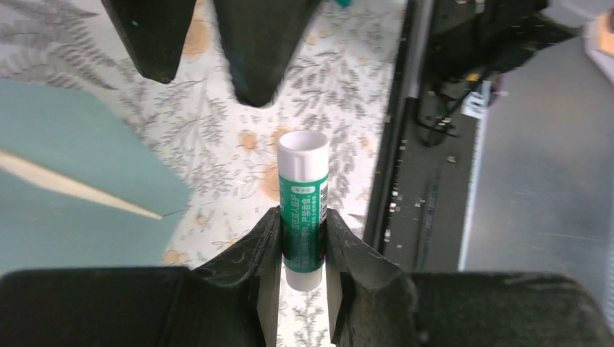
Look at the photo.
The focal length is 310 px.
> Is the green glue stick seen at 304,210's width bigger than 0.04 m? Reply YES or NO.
NO
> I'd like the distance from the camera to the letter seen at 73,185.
26.2 cm
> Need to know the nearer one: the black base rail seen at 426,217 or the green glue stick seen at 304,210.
The green glue stick
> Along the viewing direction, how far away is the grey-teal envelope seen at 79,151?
26.4 cm
